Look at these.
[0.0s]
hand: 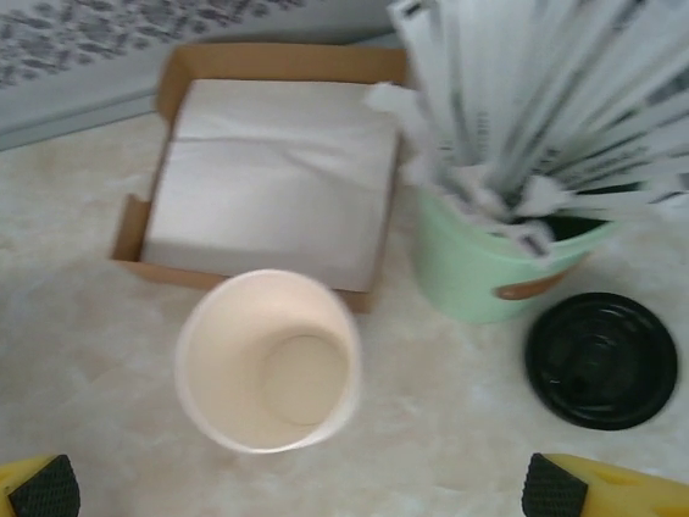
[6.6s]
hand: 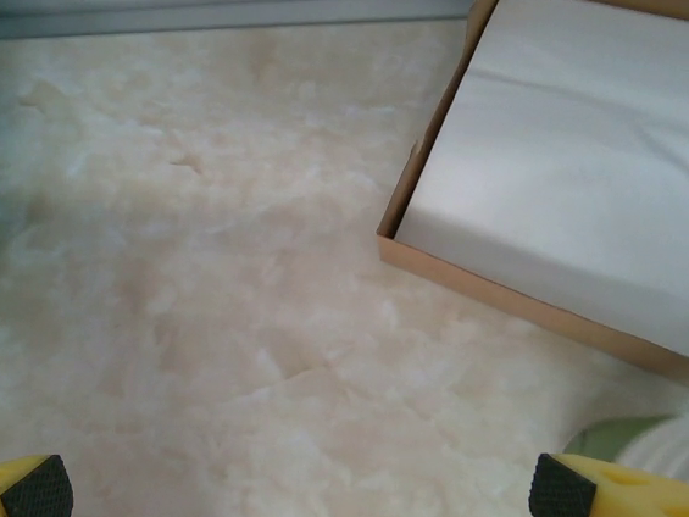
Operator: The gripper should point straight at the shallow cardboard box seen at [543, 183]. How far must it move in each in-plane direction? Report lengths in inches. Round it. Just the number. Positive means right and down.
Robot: +6, +0
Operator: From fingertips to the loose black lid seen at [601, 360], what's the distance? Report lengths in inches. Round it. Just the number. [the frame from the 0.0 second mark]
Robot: 12
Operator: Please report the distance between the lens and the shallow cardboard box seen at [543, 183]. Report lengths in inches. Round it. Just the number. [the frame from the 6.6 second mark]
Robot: 11
